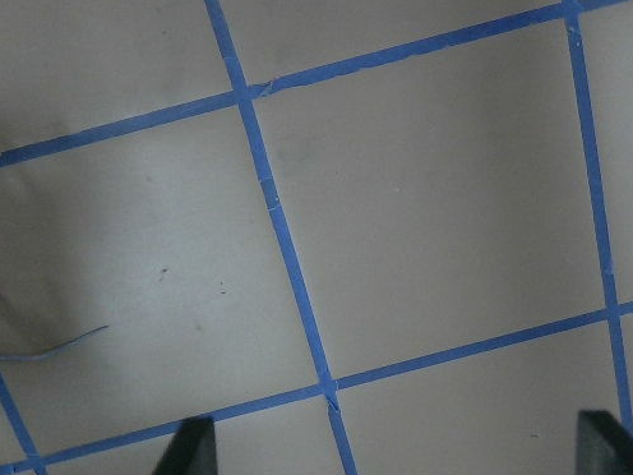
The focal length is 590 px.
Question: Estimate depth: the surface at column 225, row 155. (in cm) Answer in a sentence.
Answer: The distance between the lens and the surface at column 225, row 155 is 43.0 centimetres.

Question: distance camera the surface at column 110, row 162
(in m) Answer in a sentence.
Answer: The distance between the lens and the surface at column 110, row 162 is 0.431 metres.

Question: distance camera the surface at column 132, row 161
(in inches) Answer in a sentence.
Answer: The z-distance from the camera to the surface at column 132, row 161 is 17.0 inches.

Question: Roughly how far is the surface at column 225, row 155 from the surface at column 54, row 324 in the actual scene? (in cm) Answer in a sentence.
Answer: From the surface at column 225, row 155 to the surface at column 54, row 324 it is 18.8 centimetres.

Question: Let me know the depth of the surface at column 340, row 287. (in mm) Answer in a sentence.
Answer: The camera sees the surface at column 340, row 287 at a depth of 462 millimetres.

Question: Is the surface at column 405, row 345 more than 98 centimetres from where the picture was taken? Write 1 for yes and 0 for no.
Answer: 0

